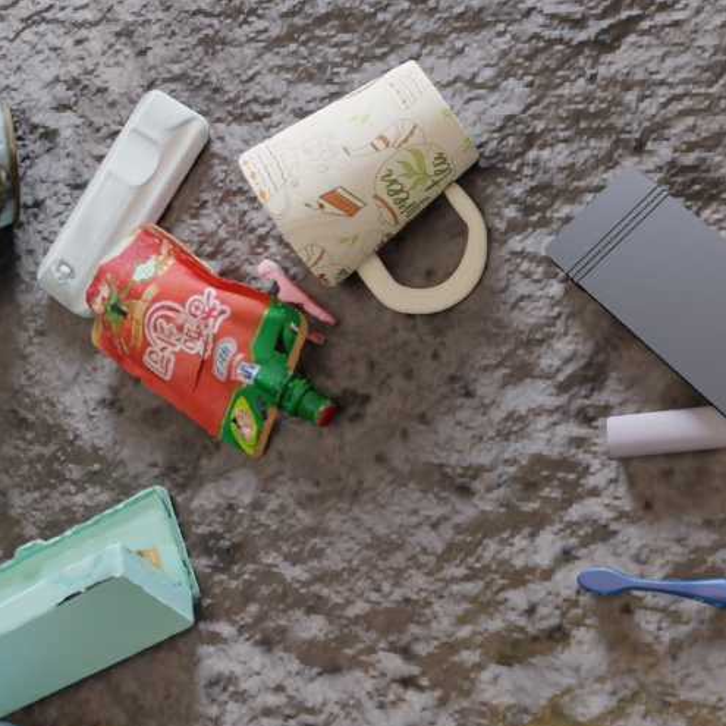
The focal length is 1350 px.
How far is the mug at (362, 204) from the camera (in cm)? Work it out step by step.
Edges: (325, 105), (448, 308)
Actual span: about 11.7 cm
Apparent span = sqrt((448 - 325)^2 + (308 - 105)^2) = 237 px
Distance from the camera = focal length * actual span / apparent span = 1350 * 11.7 / 237 = 66.6 cm
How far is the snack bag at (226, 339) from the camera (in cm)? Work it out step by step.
Edges: (92, 276), (333, 416)
Actual span: about 14.8 cm
Apparent span = sqrt((333 - 92)^2 + (416 - 276)^2) = 279 px
Distance from the camera = focal length * actual span / apparent span = 1350 * 14.8 / 279 = 71.6 cm
